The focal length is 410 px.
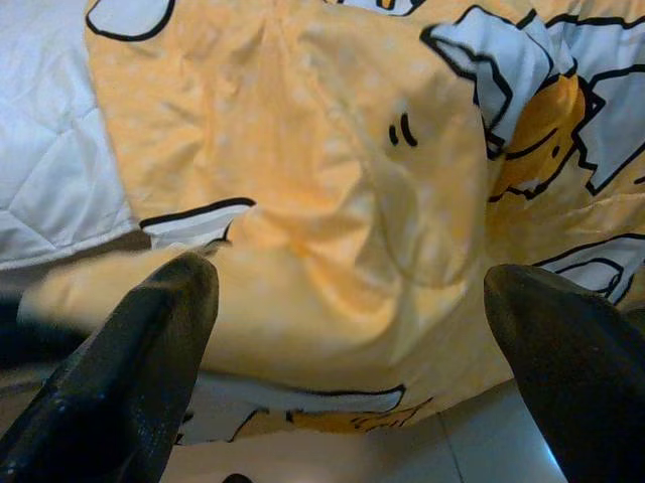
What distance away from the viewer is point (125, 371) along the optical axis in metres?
0.06

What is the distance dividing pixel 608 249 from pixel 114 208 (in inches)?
19.74

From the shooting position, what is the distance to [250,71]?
0.33 metres

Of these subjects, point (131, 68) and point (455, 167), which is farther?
point (131, 68)

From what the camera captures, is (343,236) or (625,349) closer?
(625,349)

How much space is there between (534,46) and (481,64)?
0.189ft

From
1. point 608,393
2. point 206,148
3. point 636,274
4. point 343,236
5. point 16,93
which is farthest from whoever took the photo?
point 636,274

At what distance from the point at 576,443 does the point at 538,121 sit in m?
0.31

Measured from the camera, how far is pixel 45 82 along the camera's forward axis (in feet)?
1.32

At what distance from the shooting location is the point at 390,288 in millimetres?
247

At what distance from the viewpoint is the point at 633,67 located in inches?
13.13

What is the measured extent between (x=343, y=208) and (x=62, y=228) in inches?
11.28

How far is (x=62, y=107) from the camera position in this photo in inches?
14.92

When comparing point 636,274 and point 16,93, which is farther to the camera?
point 636,274

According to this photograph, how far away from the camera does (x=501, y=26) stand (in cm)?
27.9

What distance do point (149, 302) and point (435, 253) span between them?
243 mm

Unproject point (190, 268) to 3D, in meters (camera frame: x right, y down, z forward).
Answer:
(-0.029, 0.006, 0.090)

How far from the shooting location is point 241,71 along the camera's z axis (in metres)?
0.33

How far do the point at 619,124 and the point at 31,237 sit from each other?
1.755 feet

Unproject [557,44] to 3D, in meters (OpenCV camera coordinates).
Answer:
(0.187, -0.154, 0.320)

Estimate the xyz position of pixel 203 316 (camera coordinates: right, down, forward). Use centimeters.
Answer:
(-2.7, 1.7, 9.2)

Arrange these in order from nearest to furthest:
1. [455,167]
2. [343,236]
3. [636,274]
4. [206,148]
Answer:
[343,236] → [455,167] → [206,148] → [636,274]

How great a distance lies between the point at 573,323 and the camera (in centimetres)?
7.0
